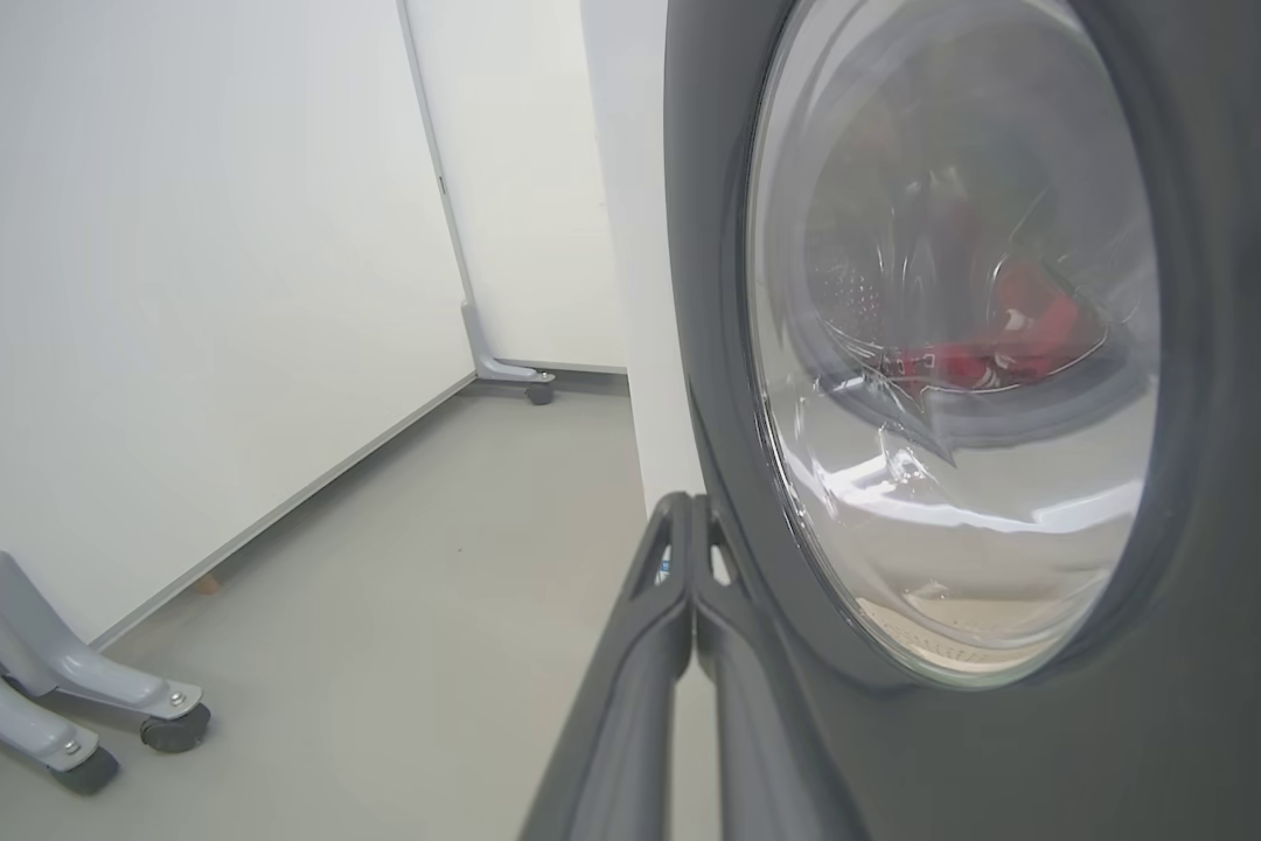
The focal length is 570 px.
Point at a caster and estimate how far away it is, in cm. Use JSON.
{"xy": [171, 734], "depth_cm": 55.4}
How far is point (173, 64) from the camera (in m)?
0.615
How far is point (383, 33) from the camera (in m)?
0.854
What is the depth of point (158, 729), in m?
0.551
